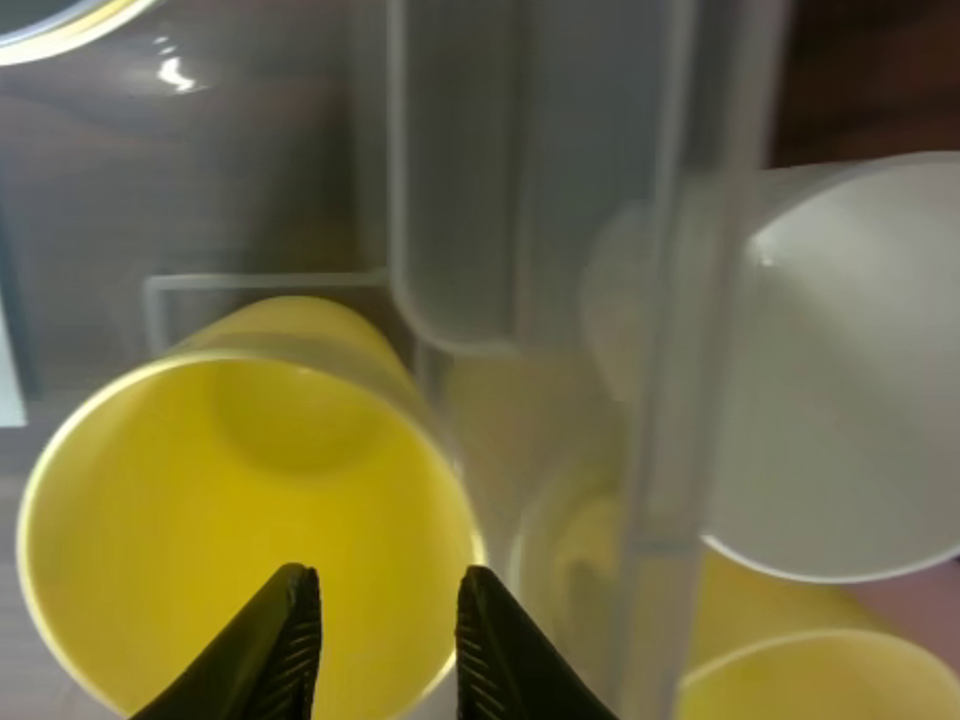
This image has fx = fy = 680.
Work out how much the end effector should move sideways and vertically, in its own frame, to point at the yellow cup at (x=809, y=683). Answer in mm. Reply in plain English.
Aligning the claw with the yellow cup at (x=809, y=683) in gripper coordinates takes 114 mm to the right and 78 mm down.
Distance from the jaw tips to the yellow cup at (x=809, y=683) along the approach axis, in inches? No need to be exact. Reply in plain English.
In the gripper's forward direction, the gap from the tips to the yellow cup at (x=809, y=683) measures 2 in.
